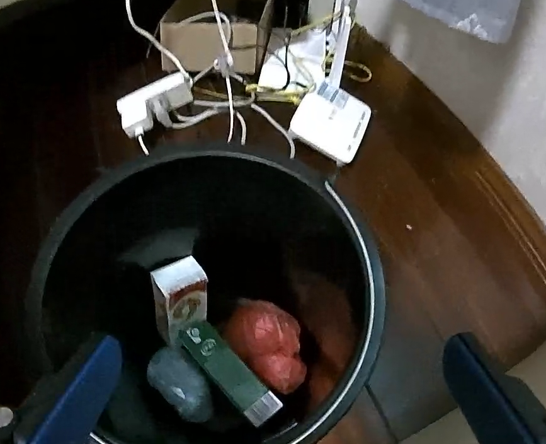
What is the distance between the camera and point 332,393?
0.664 feet

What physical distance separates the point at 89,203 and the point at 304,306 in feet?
0.770

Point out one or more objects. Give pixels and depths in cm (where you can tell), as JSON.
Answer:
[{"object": "red bag", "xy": [271, 344], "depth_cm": 40.0}, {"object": "crumpled clear bag", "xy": [179, 385]}, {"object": "white router", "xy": [330, 123], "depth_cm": 61.1}, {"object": "white carton", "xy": [179, 299], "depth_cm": 37.7}, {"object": "black bin", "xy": [365, 293], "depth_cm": 23.6}, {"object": "cardboard box", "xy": [208, 31], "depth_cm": 65.2}]

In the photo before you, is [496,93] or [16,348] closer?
[16,348]

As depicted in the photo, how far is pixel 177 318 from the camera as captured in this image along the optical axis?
1.290 ft

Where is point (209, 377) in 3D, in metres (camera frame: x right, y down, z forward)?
(-0.071, 0.171, 0.398)

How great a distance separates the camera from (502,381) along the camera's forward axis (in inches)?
2.97

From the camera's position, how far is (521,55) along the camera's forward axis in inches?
16.03

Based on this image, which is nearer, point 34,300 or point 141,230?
point 34,300

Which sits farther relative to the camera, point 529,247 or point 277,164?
point 529,247

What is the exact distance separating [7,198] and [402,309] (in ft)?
2.137

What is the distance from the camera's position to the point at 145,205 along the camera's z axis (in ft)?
1.044

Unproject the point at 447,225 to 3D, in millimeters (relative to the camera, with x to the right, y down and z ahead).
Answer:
(267, 5, 550)

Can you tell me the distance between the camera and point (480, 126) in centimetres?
53.9

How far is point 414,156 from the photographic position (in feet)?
2.043

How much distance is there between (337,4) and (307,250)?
25.03 inches

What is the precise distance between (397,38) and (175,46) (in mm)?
424

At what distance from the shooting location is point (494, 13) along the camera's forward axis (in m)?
0.269
